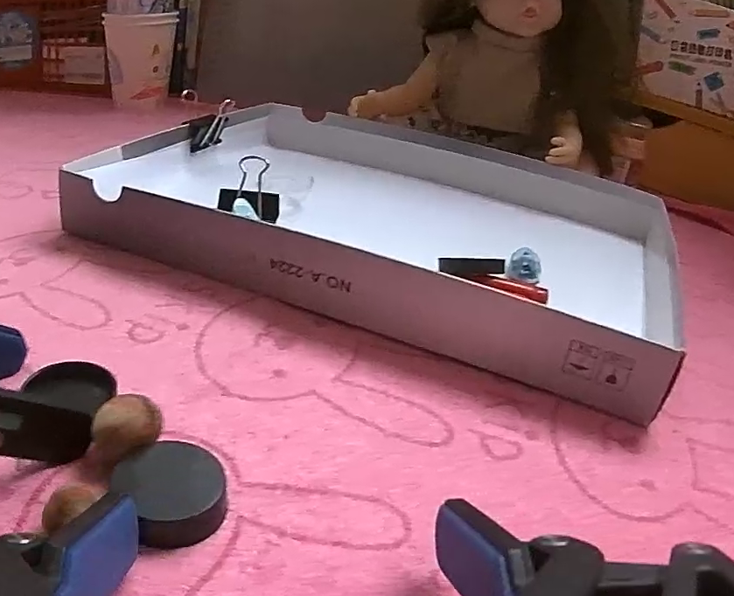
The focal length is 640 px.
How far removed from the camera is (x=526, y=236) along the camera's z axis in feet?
1.290

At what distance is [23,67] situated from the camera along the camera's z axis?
67.3 centimetres

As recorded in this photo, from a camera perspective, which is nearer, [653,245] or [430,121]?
[653,245]

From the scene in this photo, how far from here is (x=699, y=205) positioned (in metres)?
0.521

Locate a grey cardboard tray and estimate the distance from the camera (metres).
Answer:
[388,303], 0.259 metres

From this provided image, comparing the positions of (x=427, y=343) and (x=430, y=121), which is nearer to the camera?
(x=427, y=343)

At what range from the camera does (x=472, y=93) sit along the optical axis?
19.53 inches

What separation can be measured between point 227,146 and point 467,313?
26.9 cm

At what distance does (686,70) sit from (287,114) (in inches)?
13.65

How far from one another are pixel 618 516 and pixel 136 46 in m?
0.567

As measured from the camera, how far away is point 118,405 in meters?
0.178

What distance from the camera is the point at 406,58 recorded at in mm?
574

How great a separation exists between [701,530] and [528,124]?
35.7 centimetres

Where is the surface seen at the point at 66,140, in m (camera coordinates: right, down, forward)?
(-0.241, -0.133, 0.482)

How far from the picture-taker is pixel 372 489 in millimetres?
192

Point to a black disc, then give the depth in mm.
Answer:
(170,491), 164 mm

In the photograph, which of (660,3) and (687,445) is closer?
(687,445)

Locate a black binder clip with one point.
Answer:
(250,198)

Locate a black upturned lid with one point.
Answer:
(65, 386)

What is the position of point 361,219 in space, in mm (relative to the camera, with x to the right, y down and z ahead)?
(-3, -46, 382)

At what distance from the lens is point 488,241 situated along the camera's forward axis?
0.379m
